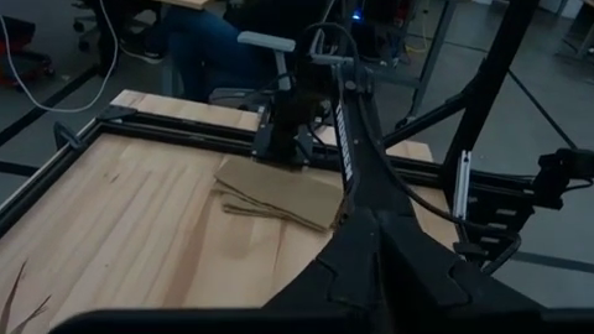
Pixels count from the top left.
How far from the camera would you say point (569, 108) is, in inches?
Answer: I'd estimate 158 inches.
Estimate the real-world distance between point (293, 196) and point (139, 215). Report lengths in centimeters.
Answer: My estimate is 26 centimeters.
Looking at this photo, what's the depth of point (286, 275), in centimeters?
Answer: Point (286, 275) sits about 62 centimeters away.
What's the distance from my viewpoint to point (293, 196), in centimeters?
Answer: I'd estimate 76 centimeters.
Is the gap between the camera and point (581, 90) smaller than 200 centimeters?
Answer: No.
